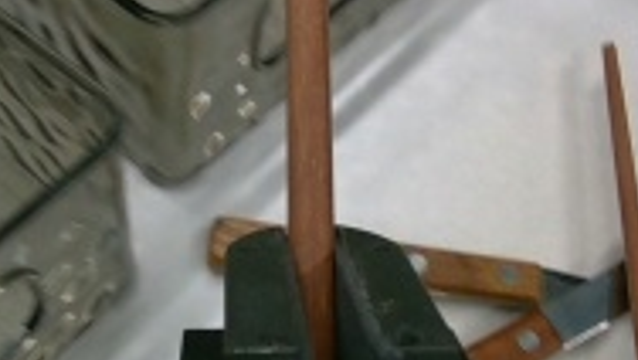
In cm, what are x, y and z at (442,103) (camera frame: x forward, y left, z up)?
(26.9, -4.3, 2.6)

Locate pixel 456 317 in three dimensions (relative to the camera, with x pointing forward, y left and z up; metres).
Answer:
(0.224, -0.041, -0.042)

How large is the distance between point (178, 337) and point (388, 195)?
0.083 meters

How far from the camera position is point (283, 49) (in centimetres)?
22.7

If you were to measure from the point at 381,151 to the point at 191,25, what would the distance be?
99mm

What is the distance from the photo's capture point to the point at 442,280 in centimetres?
21.8

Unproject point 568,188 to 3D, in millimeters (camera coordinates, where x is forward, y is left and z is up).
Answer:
(257, -83, -3)

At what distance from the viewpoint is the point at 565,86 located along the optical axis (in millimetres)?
282

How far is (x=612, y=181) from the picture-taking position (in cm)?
26.2

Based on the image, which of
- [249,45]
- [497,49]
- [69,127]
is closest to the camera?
[69,127]

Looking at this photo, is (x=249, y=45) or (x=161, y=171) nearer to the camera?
(x=249, y=45)

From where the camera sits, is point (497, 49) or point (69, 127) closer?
point (69, 127)

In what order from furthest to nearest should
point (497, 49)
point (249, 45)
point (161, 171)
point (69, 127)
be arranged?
point (497, 49)
point (161, 171)
point (249, 45)
point (69, 127)

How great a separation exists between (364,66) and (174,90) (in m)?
0.099

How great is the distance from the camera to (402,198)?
0.245 metres

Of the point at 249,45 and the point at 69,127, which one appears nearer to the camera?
the point at 69,127

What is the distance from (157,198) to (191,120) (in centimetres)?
3.6

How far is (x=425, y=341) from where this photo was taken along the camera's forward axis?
73 mm

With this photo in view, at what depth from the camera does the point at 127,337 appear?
0.205 meters

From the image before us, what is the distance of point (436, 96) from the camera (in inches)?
10.63

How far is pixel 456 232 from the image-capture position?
0.241 metres

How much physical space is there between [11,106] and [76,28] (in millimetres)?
27

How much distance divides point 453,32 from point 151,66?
0.463 ft
